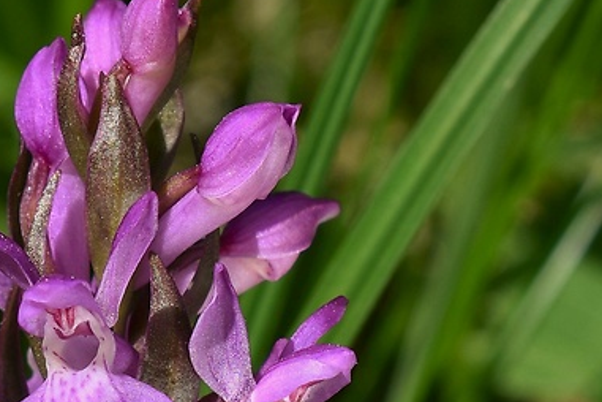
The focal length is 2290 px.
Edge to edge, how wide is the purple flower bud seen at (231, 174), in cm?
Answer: It's about 0.5cm across.
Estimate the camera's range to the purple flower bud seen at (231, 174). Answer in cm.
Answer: I'd estimate 14.3cm.
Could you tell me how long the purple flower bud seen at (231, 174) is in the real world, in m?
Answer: It comes to about 0.012m.
